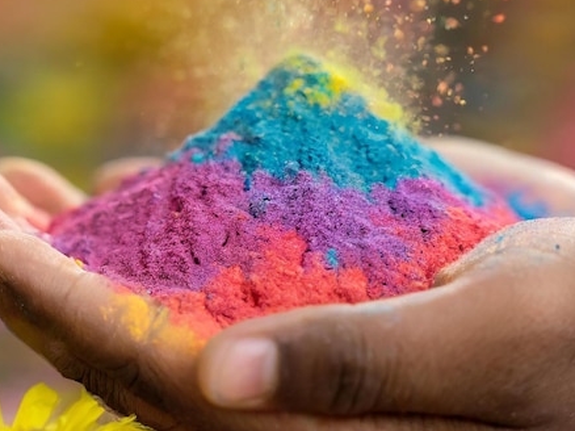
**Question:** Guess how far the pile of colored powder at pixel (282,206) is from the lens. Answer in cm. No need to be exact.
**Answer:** Somewhere near 37 cm.

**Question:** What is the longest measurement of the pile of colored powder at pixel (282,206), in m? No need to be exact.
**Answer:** That's around 0.12 m.

